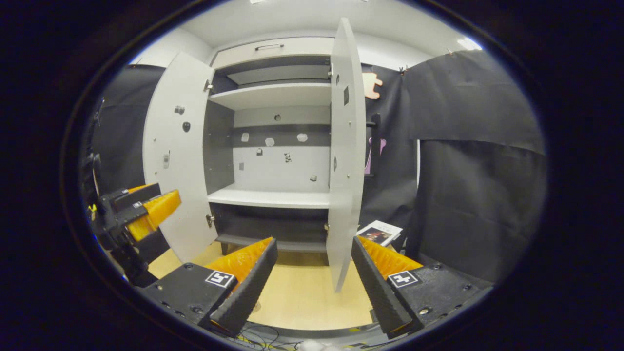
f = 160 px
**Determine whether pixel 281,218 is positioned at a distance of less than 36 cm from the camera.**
no

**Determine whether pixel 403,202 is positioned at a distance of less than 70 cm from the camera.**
no

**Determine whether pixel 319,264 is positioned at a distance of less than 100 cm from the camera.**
yes

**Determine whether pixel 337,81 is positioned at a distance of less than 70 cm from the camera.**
yes

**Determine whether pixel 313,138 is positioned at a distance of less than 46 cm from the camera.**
no

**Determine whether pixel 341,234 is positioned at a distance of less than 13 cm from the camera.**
no

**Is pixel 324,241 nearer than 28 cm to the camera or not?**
no

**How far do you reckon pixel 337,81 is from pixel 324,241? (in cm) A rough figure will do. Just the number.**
64

